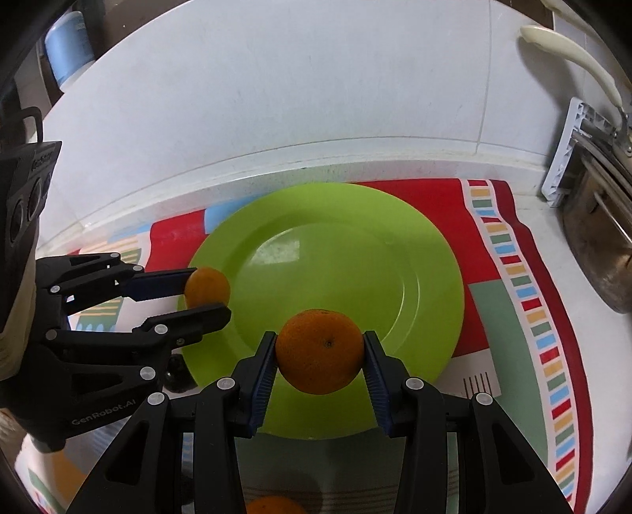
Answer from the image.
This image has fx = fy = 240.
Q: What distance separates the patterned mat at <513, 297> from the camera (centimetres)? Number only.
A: 15.6
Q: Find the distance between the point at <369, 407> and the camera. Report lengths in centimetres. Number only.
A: 11.7
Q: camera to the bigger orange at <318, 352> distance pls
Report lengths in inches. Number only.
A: 3.7
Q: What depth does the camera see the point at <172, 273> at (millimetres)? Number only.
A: 138
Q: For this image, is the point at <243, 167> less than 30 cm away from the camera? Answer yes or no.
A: Yes.
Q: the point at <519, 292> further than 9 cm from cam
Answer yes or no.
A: Yes.
